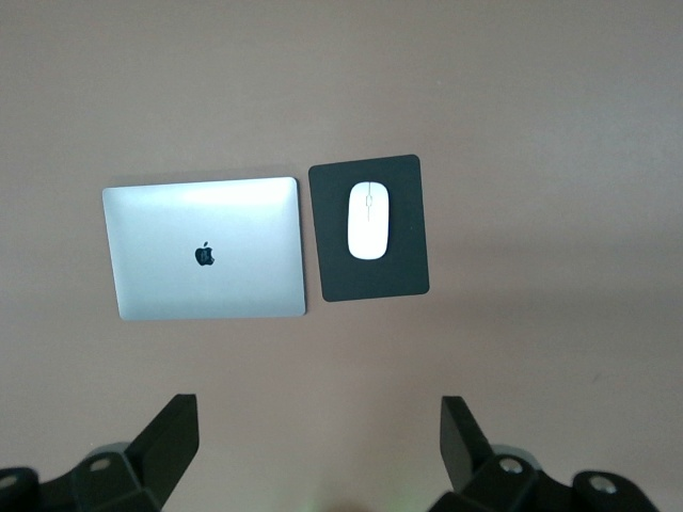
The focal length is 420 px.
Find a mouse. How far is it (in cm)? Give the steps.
Pixel: (368, 197)
Endpoints: (368, 181), (368, 259)
Span in pixels = 259 - 181 = 78 px
Actual span ≈ 11.3 cm
Distance = focal length * actual span / span in pixels = 420 * 11.3 / 78 = 60.8 cm
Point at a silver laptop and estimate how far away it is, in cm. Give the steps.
Pixel: (209, 250)
Endpoints: (111, 257), (301, 245)
Span in pixels = sqrt((301 - 111)^2 + (257 - 245)^2) = 190 px
Actual span ≈ 30.4 cm
Distance = focal length * actual span / span in pixels = 420 * 30.4 / 190 = 67.2 cm
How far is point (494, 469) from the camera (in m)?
0.104
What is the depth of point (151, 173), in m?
0.629
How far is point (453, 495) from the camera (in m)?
0.085
